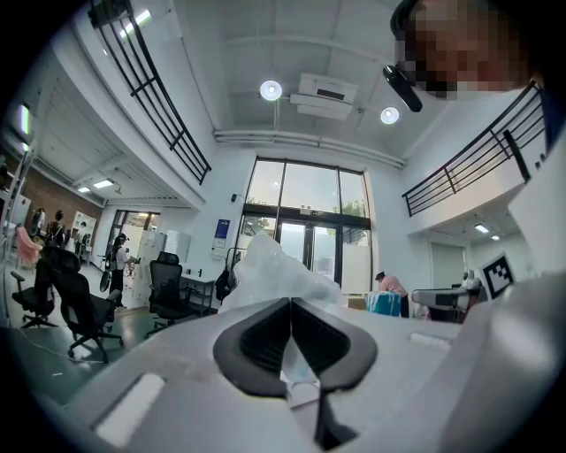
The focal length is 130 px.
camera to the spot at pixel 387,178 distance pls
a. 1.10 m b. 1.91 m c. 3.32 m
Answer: c
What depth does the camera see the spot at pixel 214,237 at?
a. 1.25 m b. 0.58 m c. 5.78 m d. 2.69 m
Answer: d
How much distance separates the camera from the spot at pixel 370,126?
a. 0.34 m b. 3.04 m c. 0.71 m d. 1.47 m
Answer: b
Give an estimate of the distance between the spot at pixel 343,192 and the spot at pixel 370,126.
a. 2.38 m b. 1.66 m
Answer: a
